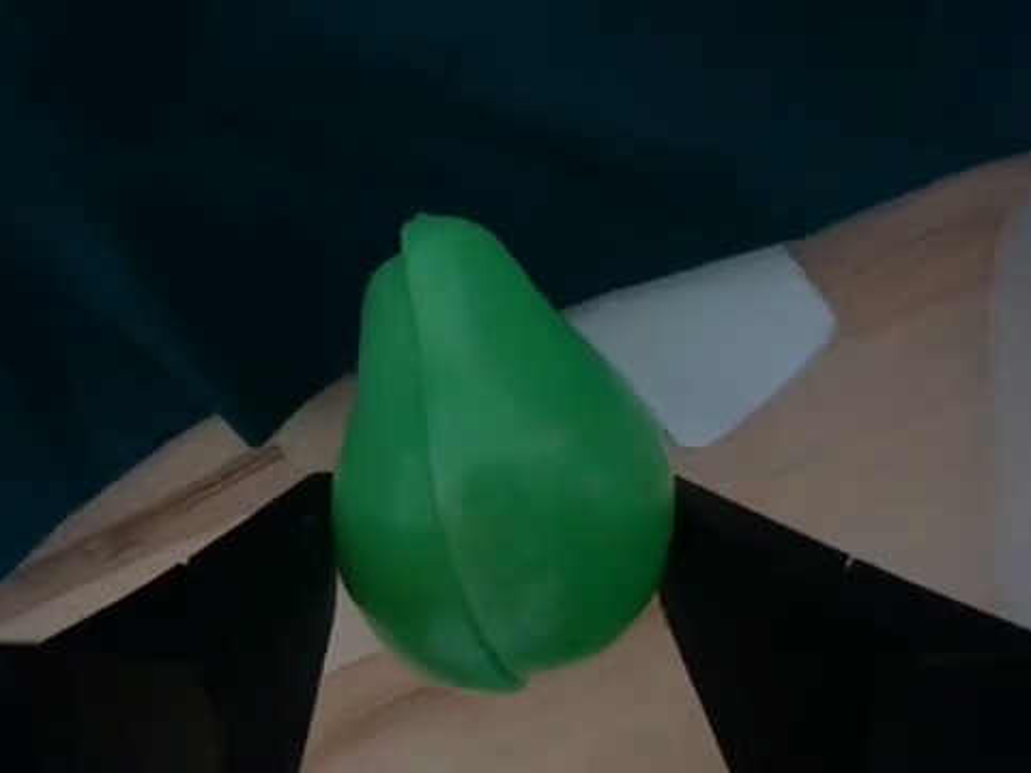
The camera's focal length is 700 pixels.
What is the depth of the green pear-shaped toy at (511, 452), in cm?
8.7
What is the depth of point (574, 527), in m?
0.08
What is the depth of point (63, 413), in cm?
11.3
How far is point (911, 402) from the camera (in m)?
0.13
